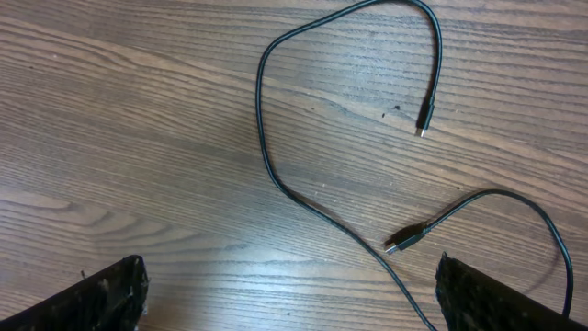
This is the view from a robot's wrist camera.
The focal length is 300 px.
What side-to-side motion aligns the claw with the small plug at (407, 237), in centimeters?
Right 11.2 centimeters.

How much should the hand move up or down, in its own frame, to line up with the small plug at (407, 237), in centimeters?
Down 12.2 centimeters.

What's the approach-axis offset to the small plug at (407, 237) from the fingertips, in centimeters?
16.4 centimeters.

